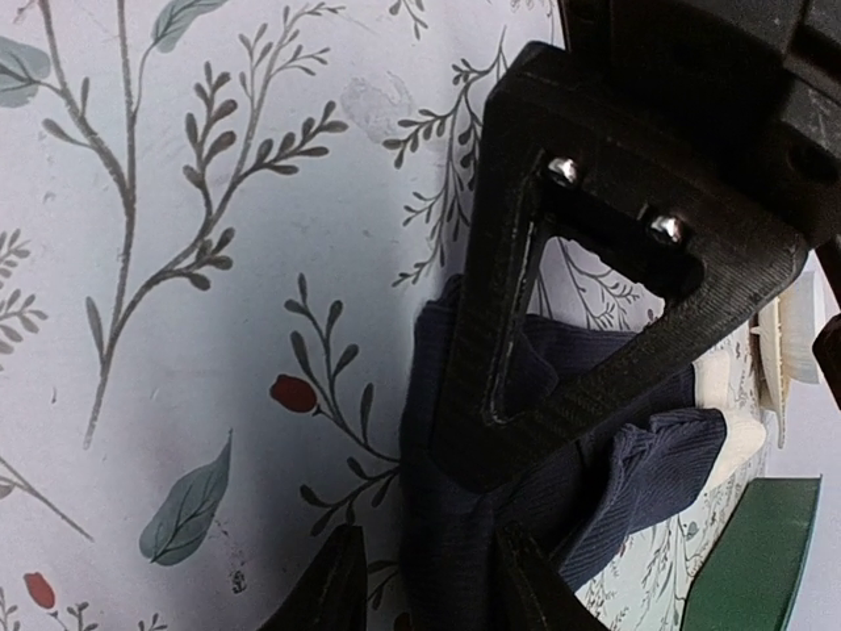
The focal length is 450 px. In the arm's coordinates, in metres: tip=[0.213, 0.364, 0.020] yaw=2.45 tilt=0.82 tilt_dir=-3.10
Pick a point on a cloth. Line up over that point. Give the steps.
Cloth: at (442, 552)
Spot straight below the gripper: (428, 541)
Error right in the image: about -0.001 m
Error up in the image: about -0.001 m
Image right, in the arm's axes = (cos(yaw), sin(yaw)) = (cos(2.45), sin(2.45)) = (-0.770, 0.638)
Image up, in the arm's axes = (-sin(yaw), cos(yaw)) = (-0.638, -0.770)
Move = error right * image right + error up * image up = -0.001 * (-0.770, 0.638) + (-0.001) * (-0.638, -0.770) = (0.001, 0.000) m
New position = tip + move = (0.213, 0.364) + (0.001, 0.000) = (0.214, 0.364) m
Distance to move = sqrt(0.001^2 + 0.000^2) = 0.001 m
Lined up already (within 0.02 m)? 0.001 < 0.02, so yes
